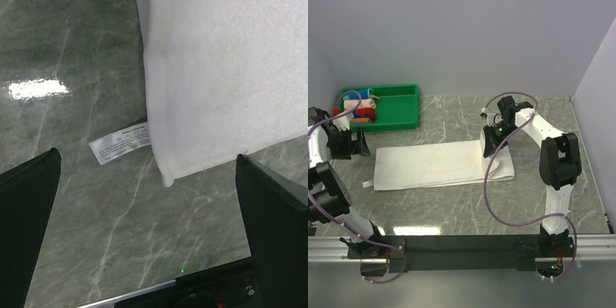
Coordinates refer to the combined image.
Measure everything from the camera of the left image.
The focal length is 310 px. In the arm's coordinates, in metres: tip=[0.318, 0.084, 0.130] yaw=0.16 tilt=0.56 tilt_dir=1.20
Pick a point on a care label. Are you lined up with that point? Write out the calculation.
Care label: at (120, 145)
Going straight down, the gripper lands at: (109, 89)
Error right in the picture: about 0.007 m
Error up in the picture: about -0.055 m
Picture right, in the arm's axes = (cos(yaw), sin(yaw)) = (cos(0.16), sin(0.16)) = (0.987, 0.159)
Picture up, in the arm's axes = (-sin(yaw), cos(yaw)) = (-0.159, 0.987)
Move = error right * picture right + error up * picture up = 0.007 * (0.987, 0.159) + (-0.055) * (-0.159, 0.987) = (0.016, -0.053) m
Goal = tip + move = (0.318, 0.084) + (0.016, -0.053) = (0.334, 0.031) m
Length of the move = sqrt(0.016^2 + (-0.053)^2) = 0.055 m
Lined up (within 0.02 m)? 0.055 >= 0.02, so no
